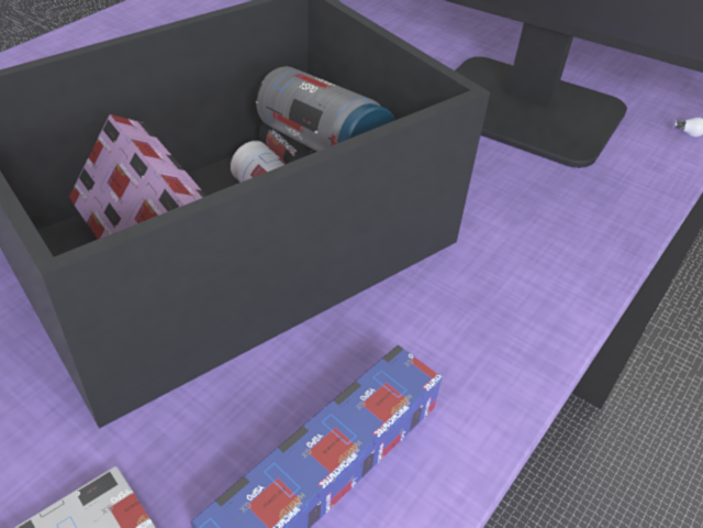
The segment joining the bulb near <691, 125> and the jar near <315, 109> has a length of 49.3 centimetres.
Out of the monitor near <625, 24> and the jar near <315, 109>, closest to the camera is the jar.
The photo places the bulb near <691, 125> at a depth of 84.5 centimetres.
